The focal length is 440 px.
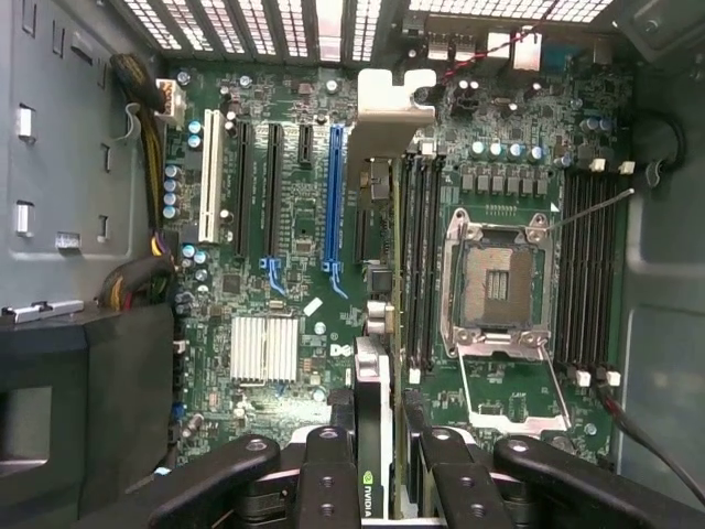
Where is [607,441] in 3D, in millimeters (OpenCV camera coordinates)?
(184, 123, 308)

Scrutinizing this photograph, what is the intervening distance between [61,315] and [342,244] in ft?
0.55

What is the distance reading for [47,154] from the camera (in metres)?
0.19

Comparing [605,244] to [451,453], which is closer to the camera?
[451,453]

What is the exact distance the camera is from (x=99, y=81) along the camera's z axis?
0.22 metres

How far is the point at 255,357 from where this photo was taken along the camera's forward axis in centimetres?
29.2

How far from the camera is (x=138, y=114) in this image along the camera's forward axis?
0.839 feet

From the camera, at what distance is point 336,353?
11.77 inches

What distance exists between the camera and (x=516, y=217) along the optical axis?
301 millimetres

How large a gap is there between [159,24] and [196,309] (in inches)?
6.89

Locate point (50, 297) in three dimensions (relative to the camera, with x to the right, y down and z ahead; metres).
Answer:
(-0.135, 0.012, 0.193)

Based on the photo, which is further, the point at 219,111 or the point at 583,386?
the point at 583,386

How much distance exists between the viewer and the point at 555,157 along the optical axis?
11.86 inches

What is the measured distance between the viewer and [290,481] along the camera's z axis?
0.10 meters

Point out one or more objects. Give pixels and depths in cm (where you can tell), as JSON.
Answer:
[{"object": "gpu", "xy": [372, 219], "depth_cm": 29.6}, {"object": "processor socket", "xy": [496, 281], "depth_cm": 30.1}, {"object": "heat sink", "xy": [266, 347], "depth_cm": 29.2}, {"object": "silver bracket", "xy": [389, 106]}, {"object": "green motherboard", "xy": [274, 285], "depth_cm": 28.0}]

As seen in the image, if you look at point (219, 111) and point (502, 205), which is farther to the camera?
point (502, 205)

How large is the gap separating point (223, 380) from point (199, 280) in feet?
0.23

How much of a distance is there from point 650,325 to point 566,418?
3.49 inches
